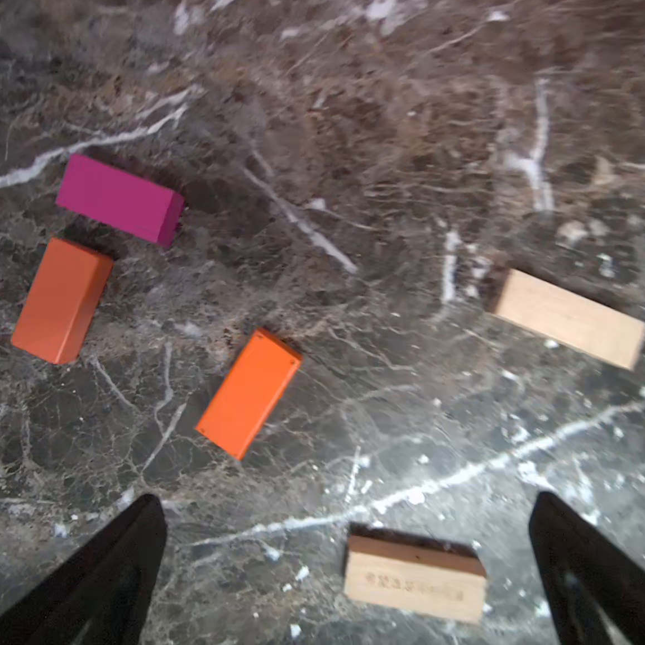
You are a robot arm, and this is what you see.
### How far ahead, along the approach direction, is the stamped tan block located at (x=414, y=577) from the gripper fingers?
0.053 m

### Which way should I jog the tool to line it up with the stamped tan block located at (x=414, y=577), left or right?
Right

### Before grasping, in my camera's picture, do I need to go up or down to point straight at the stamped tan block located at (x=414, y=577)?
Down

